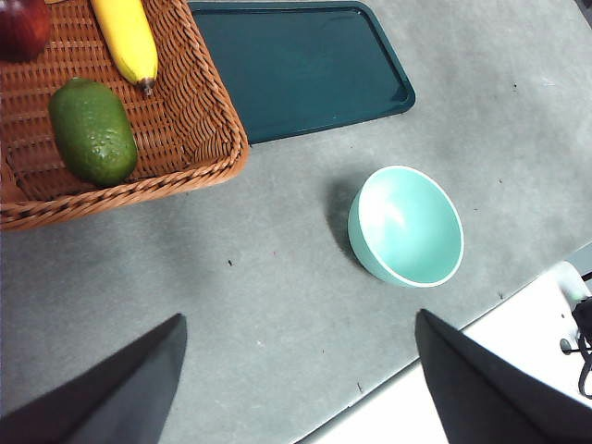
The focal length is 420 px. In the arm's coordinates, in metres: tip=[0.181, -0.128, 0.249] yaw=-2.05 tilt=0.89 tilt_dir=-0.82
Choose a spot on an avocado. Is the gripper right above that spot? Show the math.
Avocado: pixel (93, 131)
Where the gripper would land: (186, 391)
Gap right in the picture: about -0.092 m
Gap up in the picture: about 0.157 m
Picture right, in the arm's axes = (cos(yaw), sin(yaw)) = (cos(-2.05), sin(-2.05)) = (-0.461, -0.887)
Picture up, in the arm's axes = (-sin(yaw), cos(yaw)) = (0.887, -0.461)
Move = gap right * picture right + gap up * picture up = -0.092 * (-0.461, -0.887) + 0.157 * (0.887, -0.461) = (0.182, 0.009) m
Target = tip + move = (0.181, -0.128) + (0.182, 0.009) = (0.363, -0.119) m
Length of the move = sqrt(0.182^2 + 0.009^2) = 0.182 m
Lined up (within 0.02 m)? 0.182 >= 0.02, so no
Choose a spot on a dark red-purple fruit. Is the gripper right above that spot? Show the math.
Dark red-purple fruit: pixel (24, 26)
Where the gripper would land: (186, 391)
Gap right in the picture: about -0.154 m
Gap up in the picture: about 0.234 m
Picture right, in the arm's axes = (cos(yaw), sin(yaw)) = (cos(-2.05), sin(-2.05)) = (-0.461, -0.887)
Picture up, in the arm's axes = (-sin(yaw), cos(yaw)) = (0.887, -0.461)
Move = gap right * picture right + gap up * picture up = -0.154 * (-0.461, -0.887) + 0.234 * (0.887, -0.461) = (0.279, 0.029) m
Target = tip + move = (0.181, -0.128) + (0.279, 0.029) = (0.460, -0.099) m
Length of the move = sqrt(0.279^2 + 0.029^2) = 0.281 m
Lined up (within 0.02 m)? 0.281 >= 0.02, so no
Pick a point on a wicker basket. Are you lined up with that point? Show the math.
Wicker basket: pixel (199, 120)
Where the gripper would land: (186, 391)
Gap right in the picture: about -0.022 m (measured parallel to the ground, though from here the point appears right of the landing spot)
Gap up in the picture: about 0.209 m
Picture right, in the arm's axes = (cos(yaw), sin(yaw)) = (cos(-2.05), sin(-2.05)) = (-0.461, -0.887)
Picture up, in the arm's axes = (-sin(yaw), cos(yaw)) = (0.887, -0.461)
Move = gap right * picture right + gap up * picture up = -0.022 * (-0.461, -0.887) + 0.209 * (0.887, -0.461) = (0.196, -0.077) m
Target = tip + move = (0.181, -0.128) + (0.196, -0.077) = (0.377, -0.205) m
Length of the move = sqrt(0.196^2 + (-0.077)^2) = 0.211 m
Lined up (within 0.02 m)? 0.211 >= 0.02, so no
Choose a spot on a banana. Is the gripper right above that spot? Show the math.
Banana: pixel (124, 37)
Where the gripper would land: (186, 391)
Gap right in the picture: about -0.090 m
Gap up in the picture: about 0.260 m
Picture right, in the arm's axes = (cos(yaw), sin(yaw)) = (cos(-2.05), sin(-2.05)) = (-0.461, -0.887)
Picture up, in the arm's axes = (-sin(yaw), cos(yaw)) = (0.887, -0.461)
Move = gap right * picture right + gap up * picture up = -0.090 * (-0.461, -0.887) + 0.260 * (0.887, -0.461) = (0.272, -0.040) m
Target = tip + move = (0.181, -0.128) + (0.272, -0.040) = (0.453, -0.168) m
Length of the move = sqrt(0.272^2 + (-0.040)^2) = 0.275 m
Lined up (within 0.02 m)? 0.275 >= 0.02, so no
